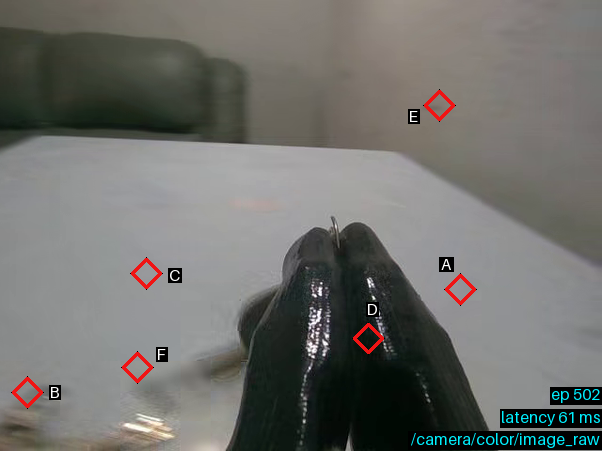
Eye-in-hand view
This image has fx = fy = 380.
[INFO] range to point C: 302 millimetres
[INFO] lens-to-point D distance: 63 millimetres
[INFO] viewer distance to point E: 885 millimetres
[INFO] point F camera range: 211 millimetres
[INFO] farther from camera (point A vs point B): point A
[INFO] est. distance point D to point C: 274 millimetres
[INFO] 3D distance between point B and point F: 50 millimetres
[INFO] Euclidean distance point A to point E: 686 millimetres
